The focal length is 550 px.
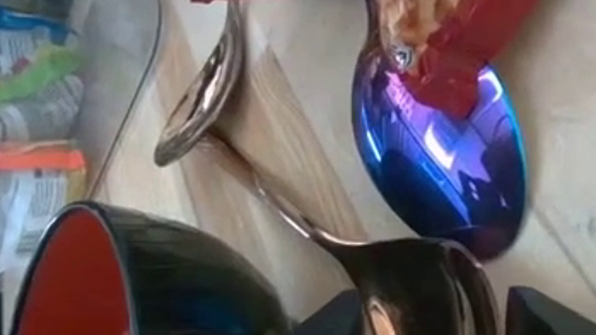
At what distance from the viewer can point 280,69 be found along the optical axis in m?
0.18

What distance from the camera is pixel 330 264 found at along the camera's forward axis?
0.485 feet

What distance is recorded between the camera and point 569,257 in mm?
91

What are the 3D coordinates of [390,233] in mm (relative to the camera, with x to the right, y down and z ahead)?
(22, 16, 130)

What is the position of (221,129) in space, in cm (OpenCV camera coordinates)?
(-2.6, -1.3, 20.4)

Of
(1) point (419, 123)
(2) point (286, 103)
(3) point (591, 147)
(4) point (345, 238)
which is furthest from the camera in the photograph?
(2) point (286, 103)

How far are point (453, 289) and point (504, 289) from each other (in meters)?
0.01

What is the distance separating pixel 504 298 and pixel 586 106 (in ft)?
0.13

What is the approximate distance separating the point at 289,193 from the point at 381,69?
5.8 centimetres

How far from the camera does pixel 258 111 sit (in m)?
0.18

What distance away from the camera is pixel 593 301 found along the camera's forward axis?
86 mm

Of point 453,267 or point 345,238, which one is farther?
point 345,238

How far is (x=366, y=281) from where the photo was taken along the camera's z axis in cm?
12.4

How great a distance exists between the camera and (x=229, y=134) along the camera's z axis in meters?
0.20

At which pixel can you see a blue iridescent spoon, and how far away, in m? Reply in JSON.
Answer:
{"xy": [439, 147], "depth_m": 0.113}

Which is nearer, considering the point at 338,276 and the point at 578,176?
the point at 578,176

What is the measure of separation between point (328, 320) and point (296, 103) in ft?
0.31

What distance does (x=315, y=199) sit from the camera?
0.16 meters
